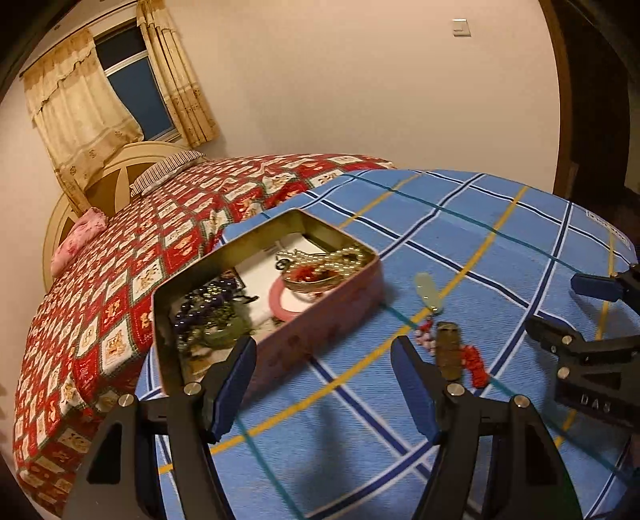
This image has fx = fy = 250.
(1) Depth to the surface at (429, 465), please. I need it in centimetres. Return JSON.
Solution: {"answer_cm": 10.6}
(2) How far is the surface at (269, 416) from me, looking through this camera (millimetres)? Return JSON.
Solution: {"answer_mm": 157}
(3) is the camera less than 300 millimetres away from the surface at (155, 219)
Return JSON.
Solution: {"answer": false}
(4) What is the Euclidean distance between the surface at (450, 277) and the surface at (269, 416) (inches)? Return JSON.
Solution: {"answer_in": 7.6}
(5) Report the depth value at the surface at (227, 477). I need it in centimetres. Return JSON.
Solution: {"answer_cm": 12.0}
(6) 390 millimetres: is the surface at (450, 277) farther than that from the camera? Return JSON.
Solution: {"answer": false}
